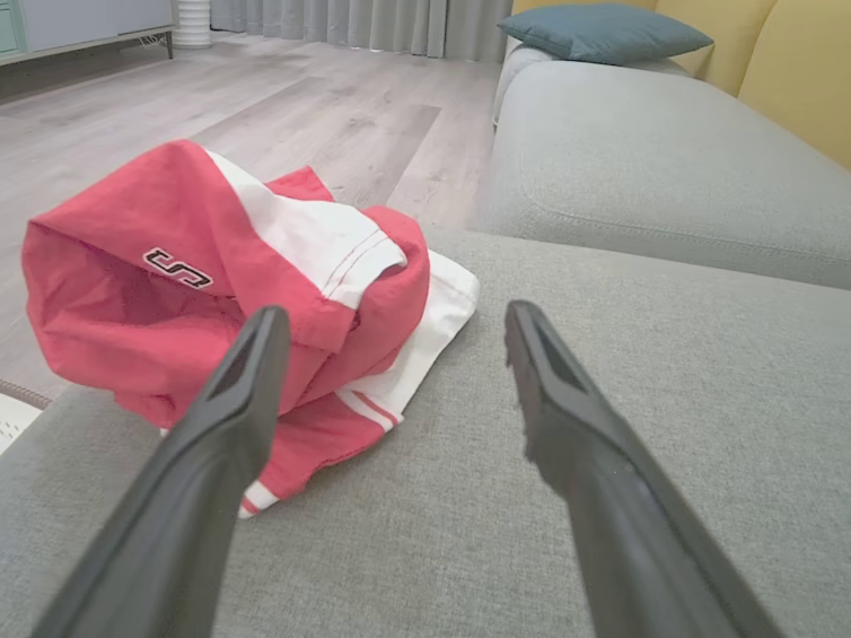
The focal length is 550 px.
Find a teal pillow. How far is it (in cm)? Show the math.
Pixel: (586, 32)
Endpoints: (507, 34), (704, 34)
Apparent size = 704 - 507 = 197 px
Actual size ≈ 60.1 cm
Depth = focal length · actual size / apparent size = 550 · 60.1 / 197 = 167.8 cm
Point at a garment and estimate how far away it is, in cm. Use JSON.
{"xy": [184, 244], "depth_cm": 22.2}
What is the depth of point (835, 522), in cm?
24.0
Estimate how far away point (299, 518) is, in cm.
23.5
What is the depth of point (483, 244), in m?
0.49
